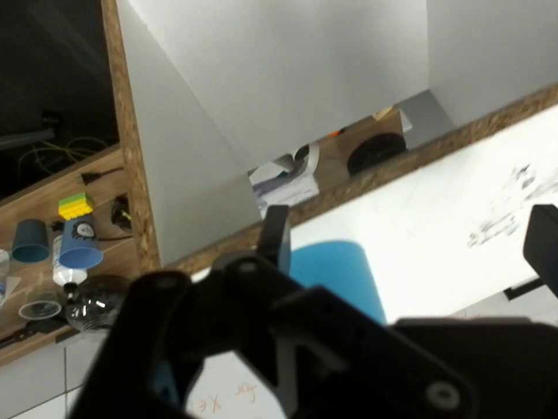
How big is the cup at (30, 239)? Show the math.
Actual size: about 10.4 cm
Endpoints: (30, 219), (30, 263)
Size in pixels = 263 - 219 = 44 px
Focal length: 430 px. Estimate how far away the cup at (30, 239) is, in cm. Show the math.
Depth = focal length * actual size / size in pixels = 430 * 10.4 / 44 = 101.6 cm
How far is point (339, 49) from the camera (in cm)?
48.3
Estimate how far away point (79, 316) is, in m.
1.191
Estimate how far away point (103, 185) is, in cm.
98.5
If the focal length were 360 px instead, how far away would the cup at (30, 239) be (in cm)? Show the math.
Depth = focal length * actual size / size in pixels = 360 * 10.4 / 44 = 85.1 cm
